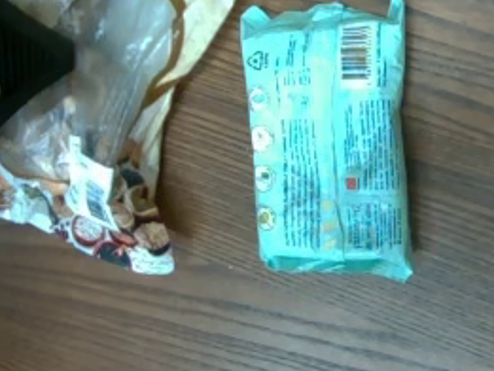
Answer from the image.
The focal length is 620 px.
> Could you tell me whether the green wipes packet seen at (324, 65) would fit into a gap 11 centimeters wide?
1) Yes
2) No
1
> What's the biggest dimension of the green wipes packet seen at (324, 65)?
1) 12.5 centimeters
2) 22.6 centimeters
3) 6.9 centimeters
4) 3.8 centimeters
1
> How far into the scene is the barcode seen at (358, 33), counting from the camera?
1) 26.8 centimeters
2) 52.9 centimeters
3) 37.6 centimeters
1
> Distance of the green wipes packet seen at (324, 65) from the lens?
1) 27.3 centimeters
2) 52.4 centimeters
1
